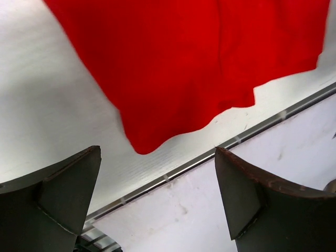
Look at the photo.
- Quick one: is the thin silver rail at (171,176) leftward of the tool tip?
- No
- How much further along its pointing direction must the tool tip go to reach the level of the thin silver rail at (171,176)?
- Around 2.3 centimetres
